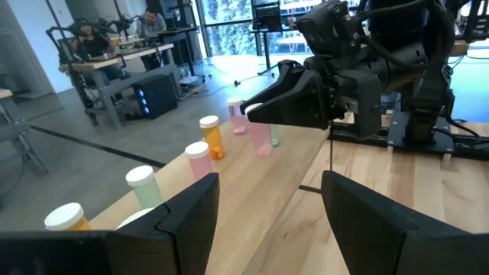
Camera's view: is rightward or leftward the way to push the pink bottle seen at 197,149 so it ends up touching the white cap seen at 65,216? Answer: leftward
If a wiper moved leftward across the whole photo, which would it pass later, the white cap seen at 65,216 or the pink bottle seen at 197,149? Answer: the white cap
